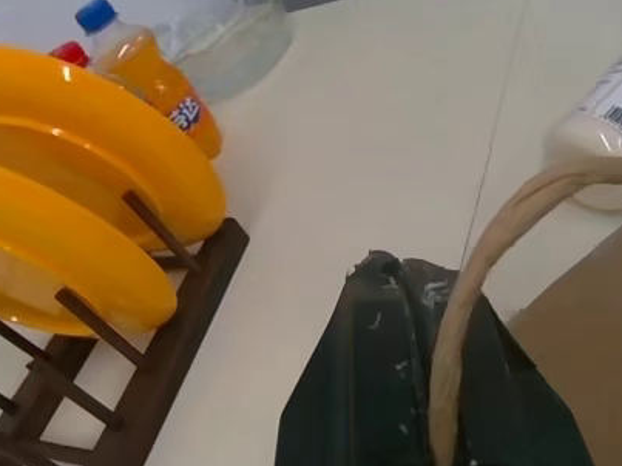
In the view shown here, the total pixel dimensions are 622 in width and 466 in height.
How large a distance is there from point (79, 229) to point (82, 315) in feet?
0.225

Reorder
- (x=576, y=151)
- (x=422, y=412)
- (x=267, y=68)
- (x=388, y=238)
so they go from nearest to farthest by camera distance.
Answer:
(x=422, y=412)
(x=576, y=151)
(x=388, y=238)
(x=267, y=68)

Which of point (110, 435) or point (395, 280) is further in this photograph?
point (110, 435)

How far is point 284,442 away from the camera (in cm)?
6.2

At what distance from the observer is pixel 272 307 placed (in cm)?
39.2

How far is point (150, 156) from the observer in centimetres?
34.2

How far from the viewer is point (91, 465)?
0.345 m

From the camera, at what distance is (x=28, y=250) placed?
0.967ft

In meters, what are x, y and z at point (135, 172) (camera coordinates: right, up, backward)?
(-0.099, 0.035, -0.352)

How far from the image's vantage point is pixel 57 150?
347 millimetres

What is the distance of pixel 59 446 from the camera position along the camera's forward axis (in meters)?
0.380

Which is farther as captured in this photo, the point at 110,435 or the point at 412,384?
the point at 110,435

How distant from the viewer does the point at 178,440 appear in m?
0.351

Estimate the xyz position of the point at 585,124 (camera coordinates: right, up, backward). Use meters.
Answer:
(0.138, 0.055, -0.299)

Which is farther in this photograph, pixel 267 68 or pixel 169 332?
pixel 267 68

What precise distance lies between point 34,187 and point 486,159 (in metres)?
0.266

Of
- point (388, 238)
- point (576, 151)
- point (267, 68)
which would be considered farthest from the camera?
point (267, 68)

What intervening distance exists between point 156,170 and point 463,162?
0.645 feet

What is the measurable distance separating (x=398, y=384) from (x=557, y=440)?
0.65 inches

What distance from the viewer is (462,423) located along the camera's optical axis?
0.196 feet

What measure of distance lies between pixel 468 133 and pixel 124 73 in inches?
10.81

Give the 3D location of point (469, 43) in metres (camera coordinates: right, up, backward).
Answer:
(0.133, 0.159, -0.503)

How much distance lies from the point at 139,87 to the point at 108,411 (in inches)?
10.39
